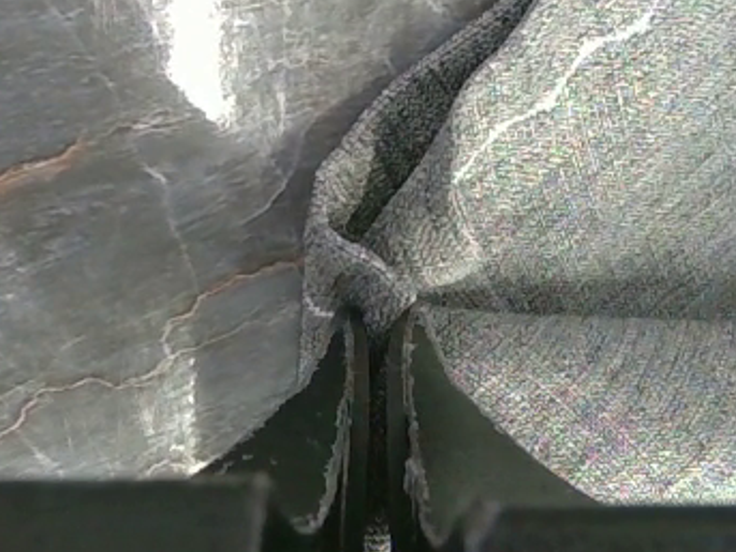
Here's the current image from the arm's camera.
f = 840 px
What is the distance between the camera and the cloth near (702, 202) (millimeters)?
189 millimeters.

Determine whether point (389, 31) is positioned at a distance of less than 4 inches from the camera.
No.

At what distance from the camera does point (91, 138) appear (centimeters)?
11.7 centimeters.

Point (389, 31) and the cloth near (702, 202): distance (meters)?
0.096 meters.

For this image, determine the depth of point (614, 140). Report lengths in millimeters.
163 millimeters.

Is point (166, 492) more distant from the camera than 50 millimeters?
No.

